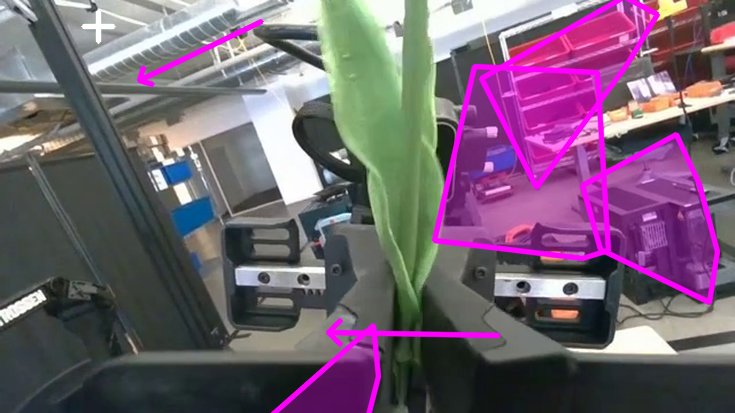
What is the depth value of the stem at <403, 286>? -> about 0.09 m
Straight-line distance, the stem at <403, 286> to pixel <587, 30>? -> about 4.51 m
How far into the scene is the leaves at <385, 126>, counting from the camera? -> about 0.08 m
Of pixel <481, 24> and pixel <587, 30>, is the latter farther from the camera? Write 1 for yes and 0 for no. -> 0
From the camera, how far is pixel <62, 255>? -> about 1.98 m
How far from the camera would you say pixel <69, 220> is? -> about 2.05 m
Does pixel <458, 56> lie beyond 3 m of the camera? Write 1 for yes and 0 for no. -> 1
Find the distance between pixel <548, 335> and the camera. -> about 0.17 m
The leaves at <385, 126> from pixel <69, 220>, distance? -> about 2.59 m
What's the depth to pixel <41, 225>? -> about 1.93 m
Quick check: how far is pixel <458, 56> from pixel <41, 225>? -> about 3.95 m
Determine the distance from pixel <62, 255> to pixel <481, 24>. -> about 4.35 m
